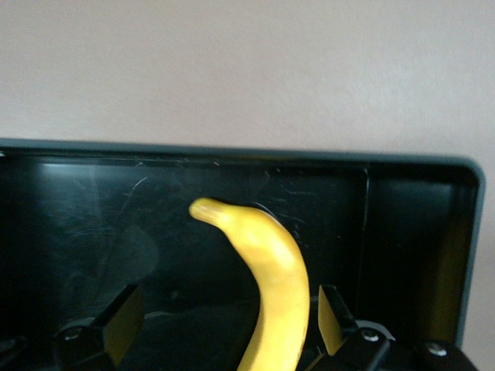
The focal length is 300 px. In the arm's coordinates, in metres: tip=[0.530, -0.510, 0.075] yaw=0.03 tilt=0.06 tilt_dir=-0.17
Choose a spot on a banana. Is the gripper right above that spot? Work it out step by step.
Banana: at (271, 279)
Where the gripper would land: (231, 257)
Offset right in the picture ≈ 0.028 m
Offset up in the picture ≈ -0.005 m
Picture right, in the arm's axes = (cos(yaw), sin(yaw)) = (cos(0.03), sin(0.03)) = (1.000, 0.030)
Picture up, in the arm's axes = (-sin(yaw), cos(yaw)) = (-0.030, 1.000)
Move = offset right · picture right + offset up · picture up = 0.028 · (1.000, 0.030) + (-0.005) · (-0.030, 1.000) = (0.028, -0.004) m
Target = tip + move = (0.530, -0.510) + (0.028, -0.004) = (0.558, -0.514) m
Distance to move = √(0.028² + (-0.004)²) = 0.028 m
Lined up (within 0.02 m)? 0.028 ≥ 0.02, so no
